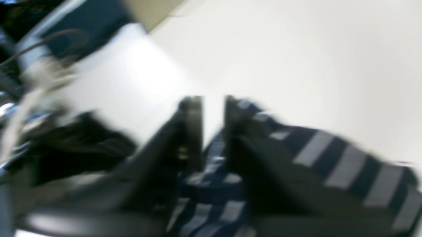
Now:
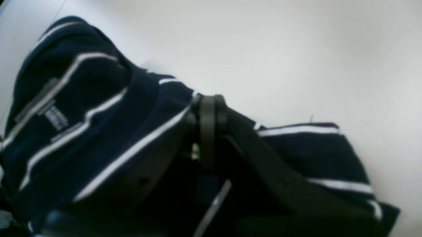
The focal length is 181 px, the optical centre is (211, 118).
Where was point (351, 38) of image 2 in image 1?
[376, 140]
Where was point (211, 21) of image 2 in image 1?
[288, 116]
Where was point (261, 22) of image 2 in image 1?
[321, 122]
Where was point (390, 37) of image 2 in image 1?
[398, 143]
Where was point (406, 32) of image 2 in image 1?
[407, 141]
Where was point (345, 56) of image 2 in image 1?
[375, 150]
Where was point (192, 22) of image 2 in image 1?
[275, 115]
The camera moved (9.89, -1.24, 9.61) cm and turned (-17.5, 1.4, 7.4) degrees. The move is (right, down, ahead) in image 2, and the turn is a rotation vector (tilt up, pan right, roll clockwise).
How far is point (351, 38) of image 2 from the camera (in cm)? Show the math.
In image 1: (376, 140)
Lens distortion: small
With the camera's turn undone = (376, 140) rotated by (17.5, -1.4, -7.4) degrees = (370, 63)
Disparity in y = 63 - 38 = 25 px
Pixels from centre = 63 - 118 = -55 px
Depth = (focal length · move down - pixels from centre · move ahead) / disparity = (181 · (-1.24) - (-55) · 9.61) / 25 = (-224.44 - (-528.55)) / 25 = 304.11 / 25 = 12.2 cm
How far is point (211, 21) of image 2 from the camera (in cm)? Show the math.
In image 1: (288, 116)
Lens distortion: small
With the camera's turn undone = (288, 116) rotated by (17.5, -1.4, -7.4) degrees = (283, 49)
Disparity in x = 283 - 211 = 72 px
Pixels from centre = 283 - 211 = 72 px
Depth = (focal length · move right - pixels from centre · move ahead) / disparity = (181 · 9.89 - 72 · 9.61) / 72 = (1790.09 - 691.92) / 72 = 1098.17 / 72 = 15.3 cm
